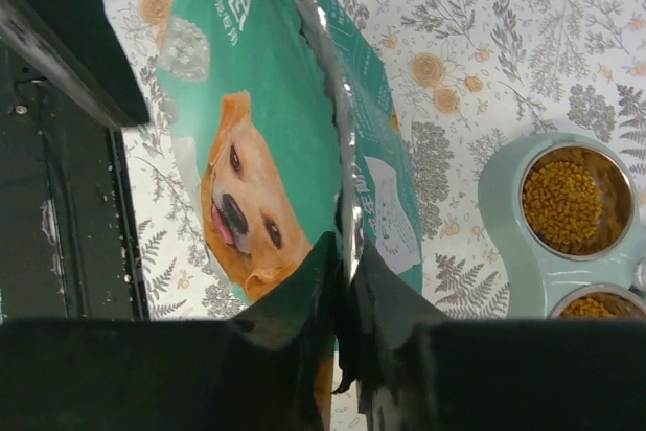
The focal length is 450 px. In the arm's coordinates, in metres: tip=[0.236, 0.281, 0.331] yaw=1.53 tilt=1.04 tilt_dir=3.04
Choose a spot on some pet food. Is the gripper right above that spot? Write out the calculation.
Pet food: pixel (574, 203)
Spot straight below the gripper: (316, 252)
Error right in the picture ≈ 0.269 m
Error up in the picture ≈ 0.048 m
Picture right, in the arm's axes = (cos(yaw), sin(yaw)) = (cos(1.53), sin(1.53)) = (0.041, 0.999)
Picture up, in the arm's axes = (-sin(yaw), cos(yaw)) = (-0.999, 0.041)
Move = error right · picture right + error up · picture up = 0.269 · (0.041, 0.999) + 0.048 · (-0.999, 0.041) = (-0.037, 0.271) m
New position = tip + move = (0.236, 0.281) + (-0.037, 0.271) = (0.199, 0.552) m
Length of the move = √((-0.037)² + 0.271²) = 0.274 m
Lined up (within 0.02 m)? 0.274 ≥ 0.02, so no
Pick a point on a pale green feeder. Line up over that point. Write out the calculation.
Pale green feeder: pixel (505, 189)
Spot straight below the gripper: (316, 252)
Error right in the picture ≈ 0.189 m
Error up in the picture ≈ 0.061 m
Picture right, in the arm's axes = (cos(yaw), sin(yaw)) = (cos(1.53), sin(1.53)) = (0.041, 0.999)
Picture up, in the arm's axes = (-sin(yaw), cos(yaw)) = (-0.999, 0.041)
Move = error right · picture right + error up · picture up = 0.189 · (0.041, 0.999) + 0.061 · (-0.999, 0.041) = (-0.053, 0.191) m
New position = tip + move = (0.236, 0.281) + (-0.053, 0.191) = (0.183, 0.472) m
Length of the move = √((-0.053)² + 0.191²) = 0.198 m
Already lined up (within 0.02 m)? 0.198 ≥ 0.02, so no
